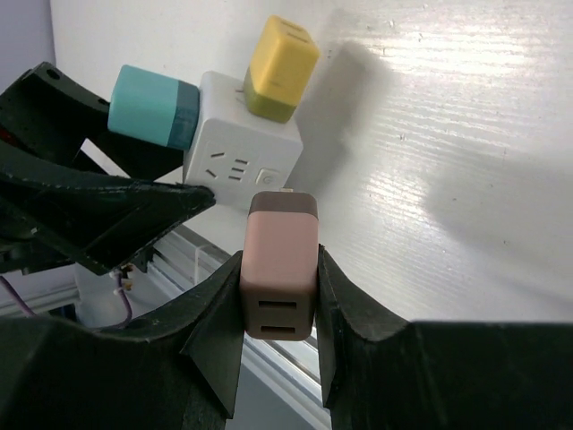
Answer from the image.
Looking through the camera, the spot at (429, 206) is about 0.193 meters away.
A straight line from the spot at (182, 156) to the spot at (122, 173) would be 0.280 meters long.
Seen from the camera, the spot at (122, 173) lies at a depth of 0.492 meters.
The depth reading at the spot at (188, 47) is 0.332 meters.
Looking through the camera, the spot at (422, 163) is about 0.192 meters away.
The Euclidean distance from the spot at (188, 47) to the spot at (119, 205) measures 0.201 meters.
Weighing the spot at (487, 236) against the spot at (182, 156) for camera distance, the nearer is the spot at (487, 236).
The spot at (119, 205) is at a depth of 0.200 meters.
